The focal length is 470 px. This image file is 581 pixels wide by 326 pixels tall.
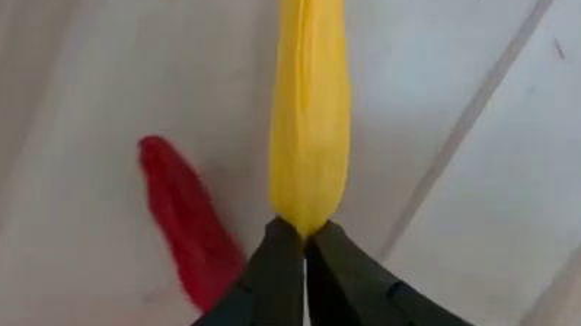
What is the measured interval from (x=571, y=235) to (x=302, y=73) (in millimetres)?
86

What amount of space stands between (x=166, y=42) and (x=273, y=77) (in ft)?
0.086

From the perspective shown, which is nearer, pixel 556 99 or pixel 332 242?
pixel 332 242

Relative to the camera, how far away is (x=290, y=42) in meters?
0.098

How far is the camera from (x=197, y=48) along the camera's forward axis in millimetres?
110

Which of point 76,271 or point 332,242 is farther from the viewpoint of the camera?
point 76,271

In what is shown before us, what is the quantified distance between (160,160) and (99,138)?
17mm

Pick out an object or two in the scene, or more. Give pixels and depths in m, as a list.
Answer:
- red chili (187,226): 0.114 m
- slim yellow pepper (312,72): 0.097 m

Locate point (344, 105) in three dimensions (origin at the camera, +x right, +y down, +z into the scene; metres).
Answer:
(0.011, -0.012, 0.102)

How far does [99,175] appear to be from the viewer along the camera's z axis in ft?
0.375

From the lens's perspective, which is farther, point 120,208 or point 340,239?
point 120,208

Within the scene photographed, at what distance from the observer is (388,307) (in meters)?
0.067

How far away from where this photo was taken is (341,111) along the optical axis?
10.1 centimetres

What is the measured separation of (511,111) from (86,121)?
104mm

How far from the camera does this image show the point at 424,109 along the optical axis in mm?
118

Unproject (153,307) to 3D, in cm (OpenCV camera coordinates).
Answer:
(-3.6, 3.8, 12.3)

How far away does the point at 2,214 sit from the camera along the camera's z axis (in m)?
0.114

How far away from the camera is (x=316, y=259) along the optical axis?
0.087 metres
